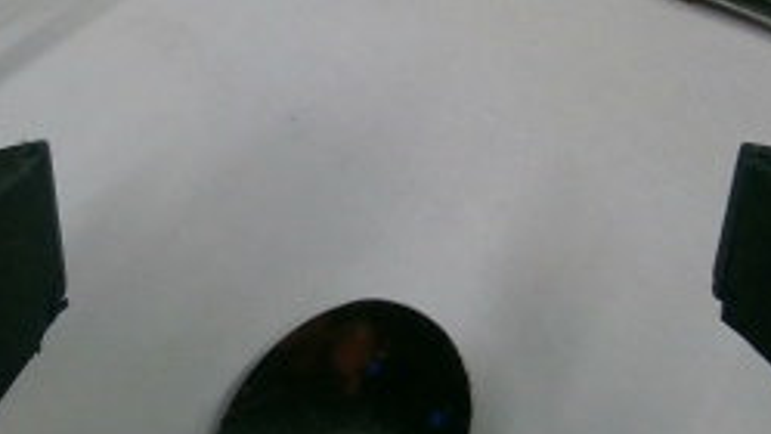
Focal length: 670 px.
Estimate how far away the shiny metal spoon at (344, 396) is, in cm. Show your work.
Real size: about 4.2 cm
Opposite edges: (233, 396), (469, 396)
Size in pixels = 469 - 233 = 236 px
Depth = focal length * real size / size in pixels = 670 * 4.2 / 236 = 11.9 cm
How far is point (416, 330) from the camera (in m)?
0.120
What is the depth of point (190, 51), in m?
0.184
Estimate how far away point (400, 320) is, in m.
0.121
